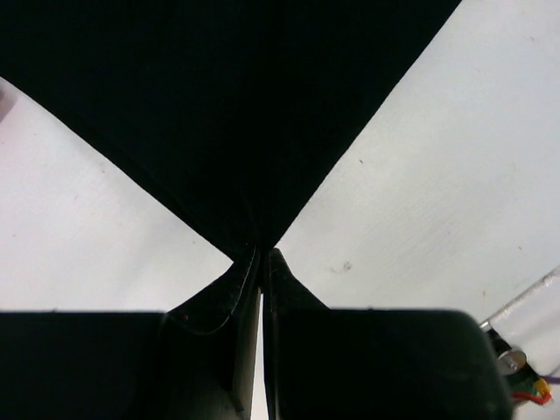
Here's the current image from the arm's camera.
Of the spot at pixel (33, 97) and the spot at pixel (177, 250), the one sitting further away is the spot at pixel (177, 250).
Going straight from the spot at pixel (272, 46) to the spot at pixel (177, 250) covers 15.4 centimeters.
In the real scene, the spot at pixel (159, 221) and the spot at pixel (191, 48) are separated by 11.7 centimeters, point to point.
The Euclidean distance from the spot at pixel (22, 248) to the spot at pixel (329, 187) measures 22.6 centimeters.
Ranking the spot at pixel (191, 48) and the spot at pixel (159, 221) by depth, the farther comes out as the spot at pixel (159, 221).
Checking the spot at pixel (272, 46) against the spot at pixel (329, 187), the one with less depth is the spot at pixel (272, 46).
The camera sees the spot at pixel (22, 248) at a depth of 24.5 centimeters.
